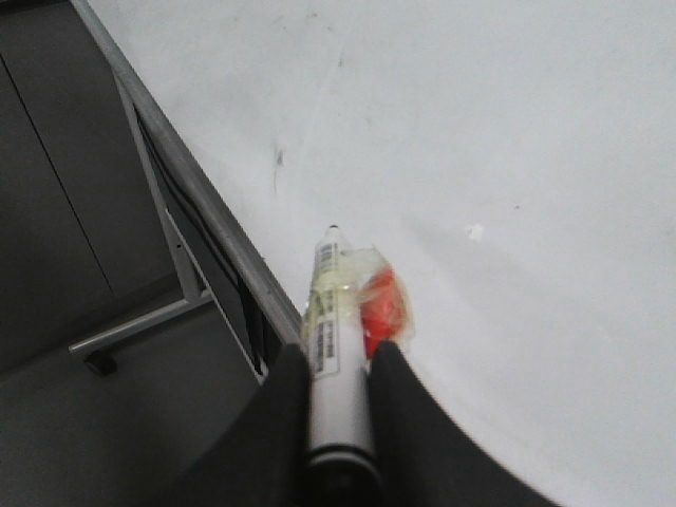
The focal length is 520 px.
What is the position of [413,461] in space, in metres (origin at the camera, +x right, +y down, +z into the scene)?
(0.010, 0.029, 0.070)

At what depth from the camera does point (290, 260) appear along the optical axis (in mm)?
333

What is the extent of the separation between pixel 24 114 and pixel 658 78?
940 millimetres

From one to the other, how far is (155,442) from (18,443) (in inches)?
12.06

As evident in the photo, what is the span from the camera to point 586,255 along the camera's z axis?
21.9 centimetres

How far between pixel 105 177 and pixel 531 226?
38.16 inches

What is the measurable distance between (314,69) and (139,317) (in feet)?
3.662

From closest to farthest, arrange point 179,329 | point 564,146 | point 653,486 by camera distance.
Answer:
point 653,486
point 564,146
point 179,329

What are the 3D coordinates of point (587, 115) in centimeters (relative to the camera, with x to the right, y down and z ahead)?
(10.8, -5.6, 22.9)

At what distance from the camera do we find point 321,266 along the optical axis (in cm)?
14.3

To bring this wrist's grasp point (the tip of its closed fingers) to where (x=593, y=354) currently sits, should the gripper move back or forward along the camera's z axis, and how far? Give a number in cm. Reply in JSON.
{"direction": "forward", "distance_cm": 9.3}

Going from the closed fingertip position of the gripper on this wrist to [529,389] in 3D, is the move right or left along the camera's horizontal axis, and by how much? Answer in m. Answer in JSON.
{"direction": "right", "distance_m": 0.080}

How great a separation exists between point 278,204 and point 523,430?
0.206 metres

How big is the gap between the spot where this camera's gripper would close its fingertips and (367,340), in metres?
0.011

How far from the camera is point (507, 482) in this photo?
0.214 ft

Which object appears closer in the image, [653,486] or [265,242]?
[653,486]

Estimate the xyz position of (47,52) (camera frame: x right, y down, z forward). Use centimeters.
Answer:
(-46.4, -29.9, 82.0)

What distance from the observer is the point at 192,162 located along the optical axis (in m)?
0.427

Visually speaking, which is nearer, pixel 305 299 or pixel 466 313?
pixel 466 313

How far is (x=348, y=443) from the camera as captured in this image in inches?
3.27

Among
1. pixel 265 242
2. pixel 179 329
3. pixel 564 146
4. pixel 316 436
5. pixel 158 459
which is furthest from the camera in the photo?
pixel 179 329

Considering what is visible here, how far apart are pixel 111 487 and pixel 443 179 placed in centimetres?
114.5

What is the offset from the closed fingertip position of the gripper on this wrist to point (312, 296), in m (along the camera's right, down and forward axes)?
(-0.008, -0.018, 0.014)

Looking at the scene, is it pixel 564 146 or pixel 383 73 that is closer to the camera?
pixel 564 146

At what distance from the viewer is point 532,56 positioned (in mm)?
250

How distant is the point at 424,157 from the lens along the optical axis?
0.280 meters

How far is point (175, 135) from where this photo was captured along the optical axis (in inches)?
17.76
